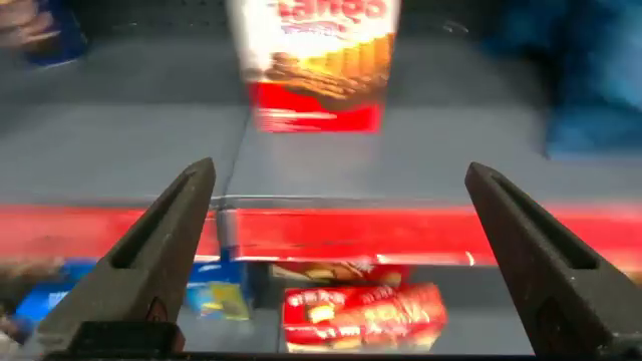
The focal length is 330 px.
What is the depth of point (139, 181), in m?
0.245
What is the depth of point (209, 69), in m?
0.363
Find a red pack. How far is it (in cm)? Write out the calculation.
Pixel: (366, 311)
Endpoints: (283, 318), (446, 315)
Apparent span = √((446 − 283)² + (318 − 315)²) = 163 px
Real span ≈ 24.0 cm
Distance = focal length × real span / apparent span = 330 × 24.0 / 163 = 48.6 cm
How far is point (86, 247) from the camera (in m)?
0.238
